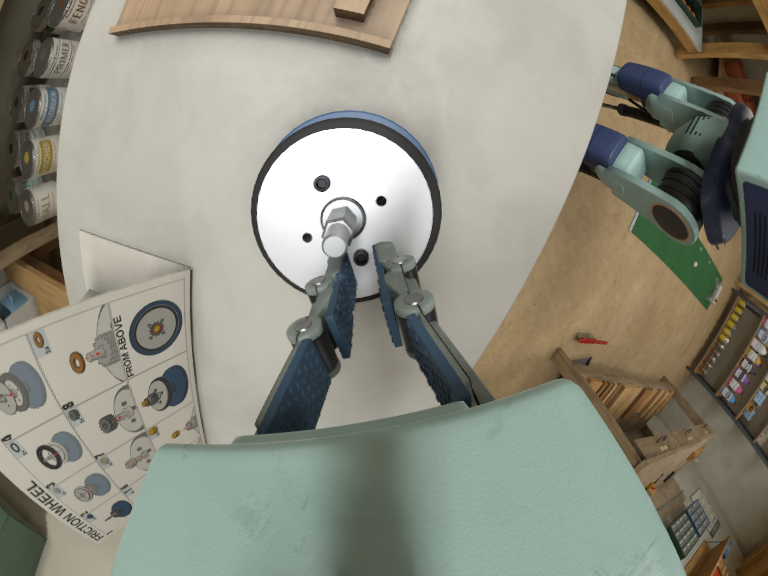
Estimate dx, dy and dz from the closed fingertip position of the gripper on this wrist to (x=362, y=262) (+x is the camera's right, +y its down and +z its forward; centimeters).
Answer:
(-0.2, -1.0, 1.2)

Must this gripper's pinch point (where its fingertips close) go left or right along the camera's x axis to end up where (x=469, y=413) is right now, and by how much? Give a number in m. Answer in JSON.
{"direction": "right", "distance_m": 0.025}

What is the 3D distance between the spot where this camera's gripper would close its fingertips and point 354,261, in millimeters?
17

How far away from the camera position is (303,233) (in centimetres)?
17.8

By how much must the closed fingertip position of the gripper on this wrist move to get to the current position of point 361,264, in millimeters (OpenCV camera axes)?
(-3, -9, 11)

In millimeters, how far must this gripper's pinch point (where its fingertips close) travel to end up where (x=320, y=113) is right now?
148

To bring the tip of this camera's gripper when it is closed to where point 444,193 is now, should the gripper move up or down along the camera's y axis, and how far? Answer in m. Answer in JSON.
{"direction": "up", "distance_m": 0.077}

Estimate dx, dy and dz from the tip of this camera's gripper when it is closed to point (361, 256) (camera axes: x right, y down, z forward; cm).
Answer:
(-0.3, -1.4, 1.3)

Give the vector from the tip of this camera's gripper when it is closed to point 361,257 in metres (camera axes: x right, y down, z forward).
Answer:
(-0.003, -0.014, 0.013)

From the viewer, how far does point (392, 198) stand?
172mm

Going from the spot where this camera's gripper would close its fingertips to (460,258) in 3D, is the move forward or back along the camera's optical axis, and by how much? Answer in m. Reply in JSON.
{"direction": "forward", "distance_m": 0.104}

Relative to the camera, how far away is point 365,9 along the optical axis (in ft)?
0.480

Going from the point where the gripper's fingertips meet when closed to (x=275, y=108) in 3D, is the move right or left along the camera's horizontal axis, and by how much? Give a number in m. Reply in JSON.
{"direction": "left", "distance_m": 0.079}

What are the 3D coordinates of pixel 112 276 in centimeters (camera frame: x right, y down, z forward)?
(-33.3, -1.4, 24.9)

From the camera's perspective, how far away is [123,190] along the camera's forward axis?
0.211 m

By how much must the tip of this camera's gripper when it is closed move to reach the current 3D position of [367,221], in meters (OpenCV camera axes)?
(0.001, -0.036, 0.008)

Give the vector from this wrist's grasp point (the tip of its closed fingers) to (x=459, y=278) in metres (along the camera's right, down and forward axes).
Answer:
(0.086, -0.004, 0.113)
